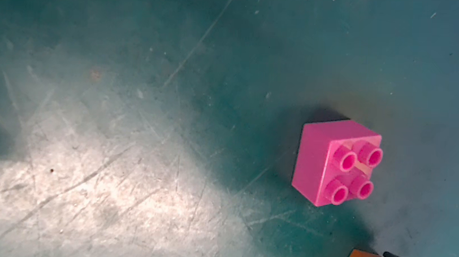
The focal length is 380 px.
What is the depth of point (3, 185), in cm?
12.8
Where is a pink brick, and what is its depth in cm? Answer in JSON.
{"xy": [334, 161], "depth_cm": 16.8}
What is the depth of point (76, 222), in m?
0.14
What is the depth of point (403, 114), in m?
0.21
